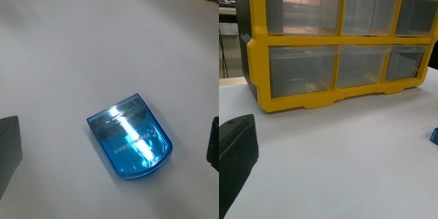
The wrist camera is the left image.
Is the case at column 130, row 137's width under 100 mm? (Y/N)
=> Y.
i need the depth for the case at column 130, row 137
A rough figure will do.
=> I'd say 16 cm.
